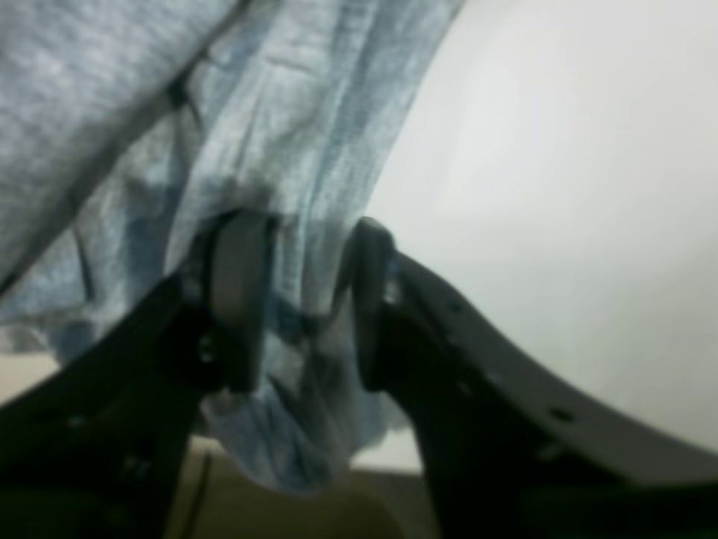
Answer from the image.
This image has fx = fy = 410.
The range from the camera to the point at (518, 46) is 111 millimeters.
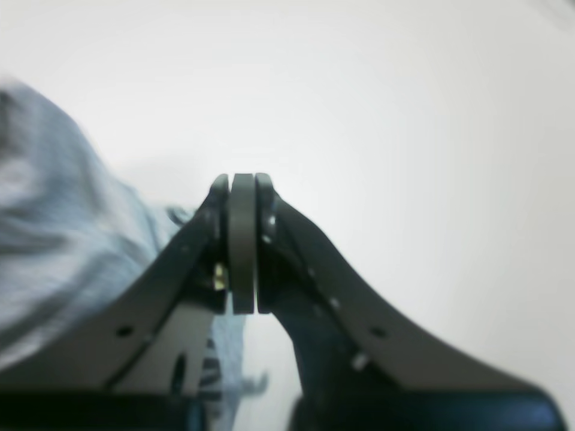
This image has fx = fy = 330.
The range from the camera to the point at (346, 52) is 305 millimeters.
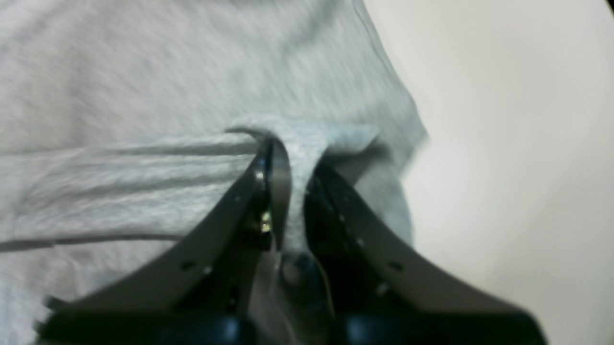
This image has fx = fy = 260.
The range from the camera to the point at (2, 117) is 169 millimeters.
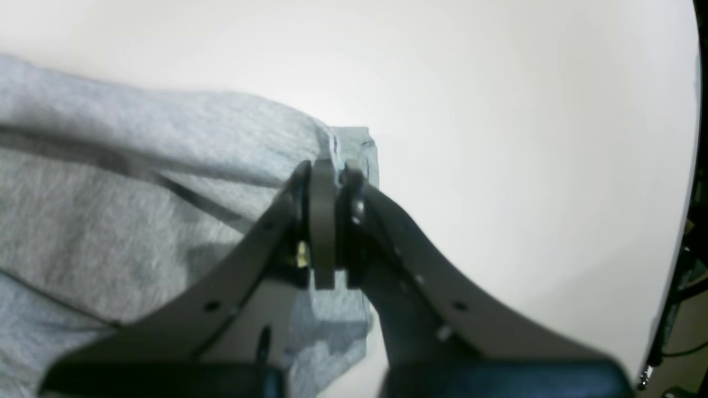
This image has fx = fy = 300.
The range from the camera to the point at (474, 132) is 252 millimeters.
